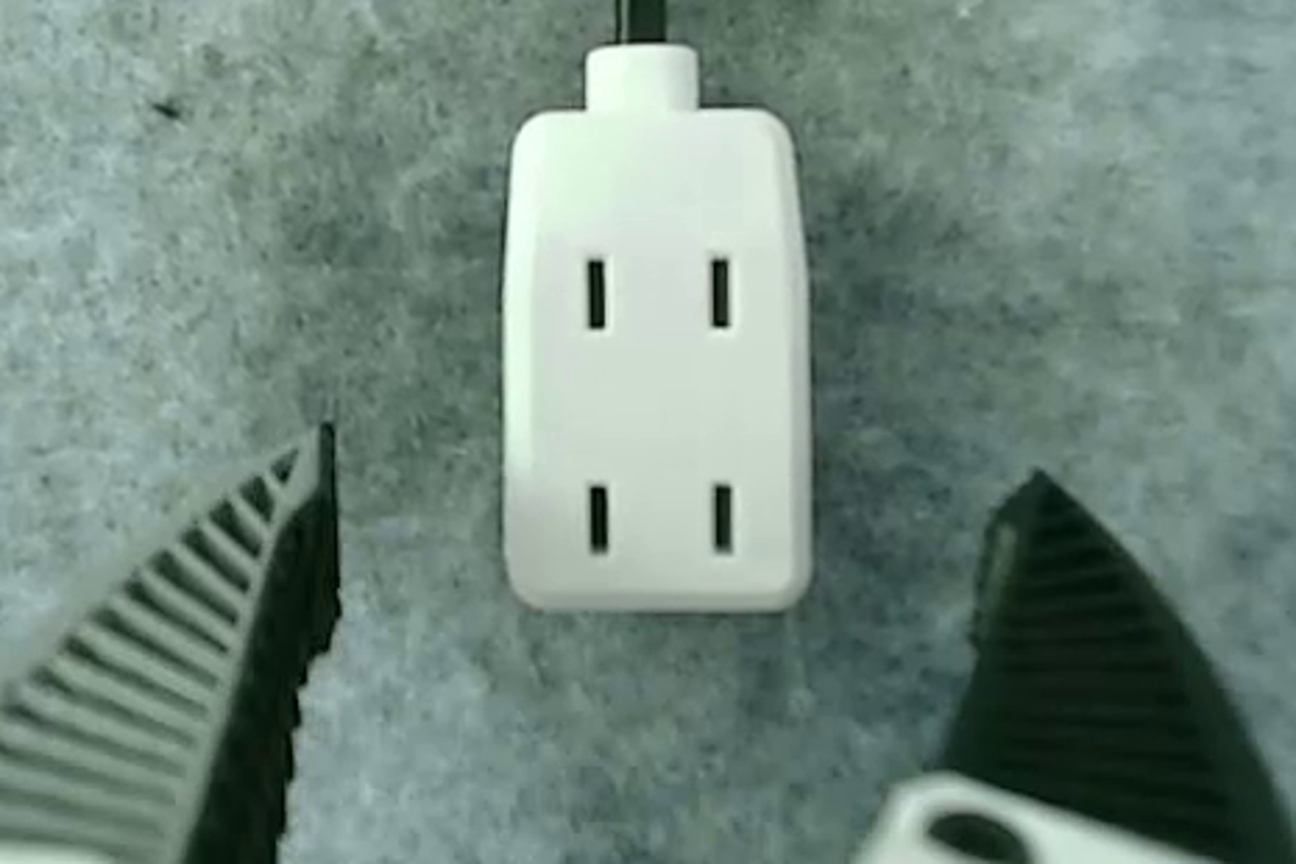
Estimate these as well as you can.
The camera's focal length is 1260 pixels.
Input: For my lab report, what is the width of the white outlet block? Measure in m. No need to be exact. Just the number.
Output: 0.03
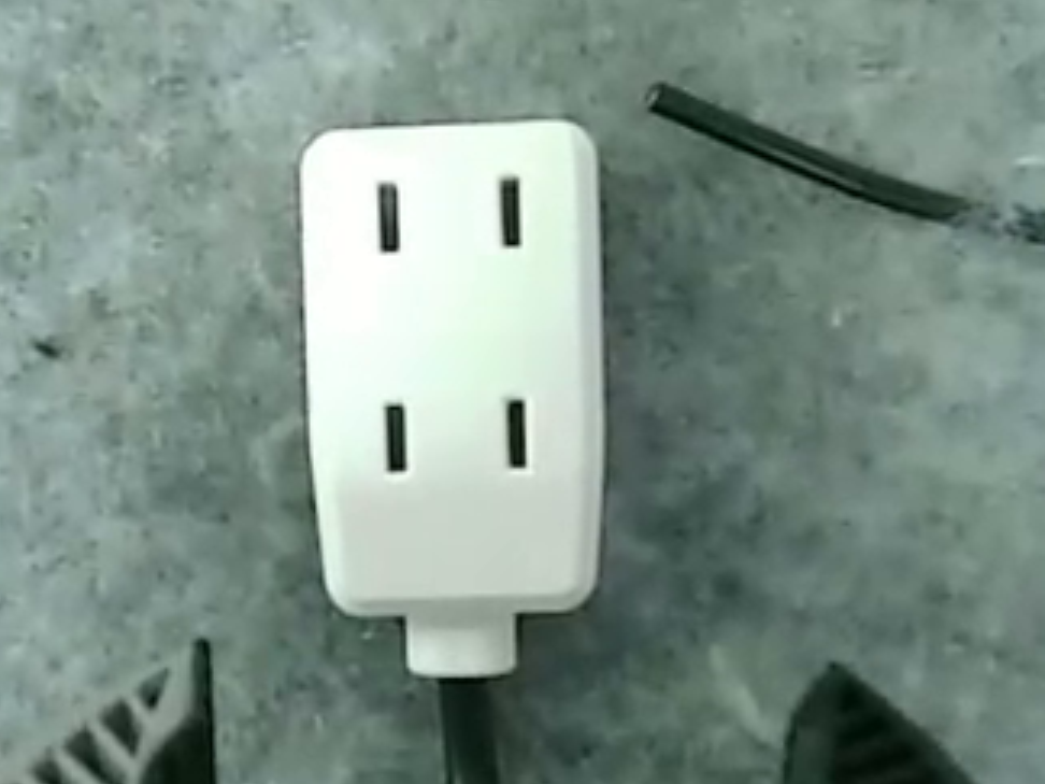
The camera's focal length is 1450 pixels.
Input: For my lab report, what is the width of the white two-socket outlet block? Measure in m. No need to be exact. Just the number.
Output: 0.03
